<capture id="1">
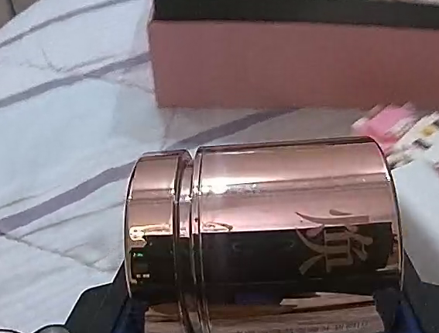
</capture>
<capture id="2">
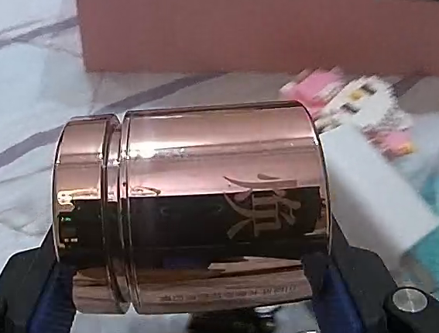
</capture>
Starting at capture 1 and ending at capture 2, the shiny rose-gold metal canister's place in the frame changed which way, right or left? left
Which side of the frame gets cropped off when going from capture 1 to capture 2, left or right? left
